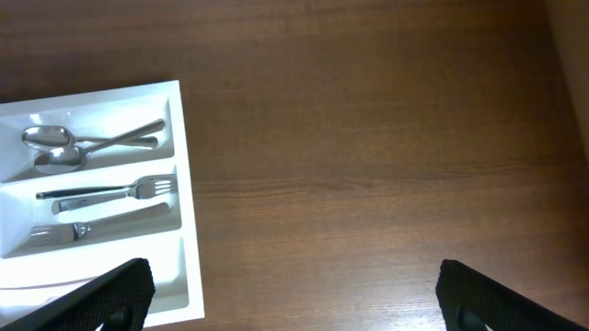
### Judge whether pixel (533, 51) lies more than 40 cm away from the camera. Yes or no?
yes

### Is pixel (135, 286) nearer to the camera than pixel (354, 271), or the other way round?
Pixel (135, 286) is the nearer one.

### How far away does pixel (73, 297) sit from the point where this was shot?
It's 6.7 cm away.

### what depth is pixel (124, 175) at
Estimated at 45.5 cm.

### How far back from the lens is pixel (231, 295)?
Looks like 43.8 cm.

### the depth at pixel (209, 256)?
It's 44.7 cm away.

### If you stretched a string from pixel (135, 286) straight to pixel (124, 175), how long would it be?
Best guess: 42.5 cm.

